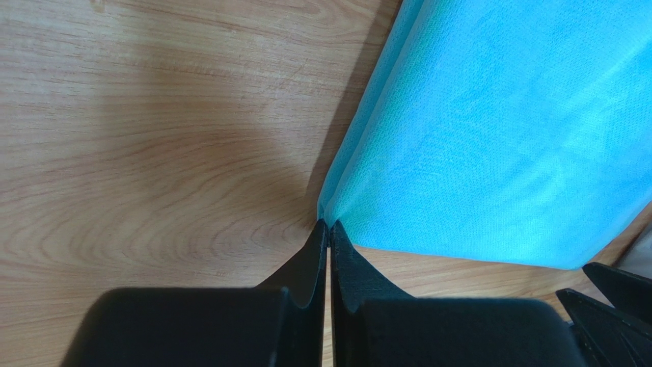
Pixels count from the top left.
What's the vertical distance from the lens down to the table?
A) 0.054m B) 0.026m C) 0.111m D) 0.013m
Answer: C)
